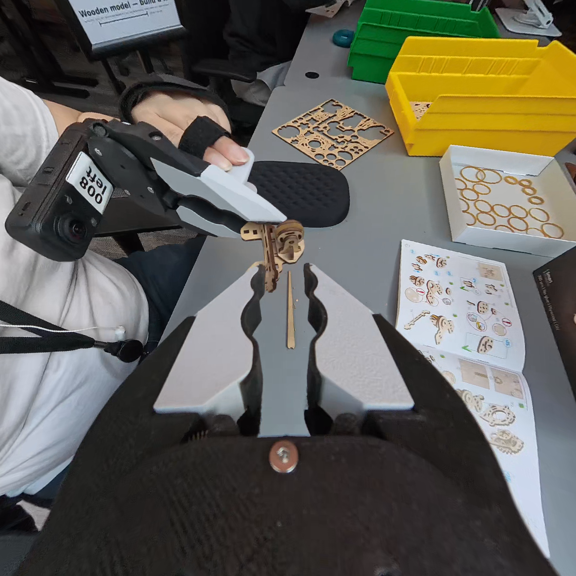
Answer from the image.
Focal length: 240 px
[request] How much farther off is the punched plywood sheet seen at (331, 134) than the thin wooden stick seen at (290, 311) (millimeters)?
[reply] approx. 176 mm
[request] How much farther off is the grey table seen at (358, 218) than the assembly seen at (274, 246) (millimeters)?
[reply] approx. 190 mm
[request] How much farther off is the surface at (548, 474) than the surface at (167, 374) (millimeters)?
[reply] approx. 154 mm
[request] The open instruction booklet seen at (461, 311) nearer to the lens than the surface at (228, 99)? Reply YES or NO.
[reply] YES
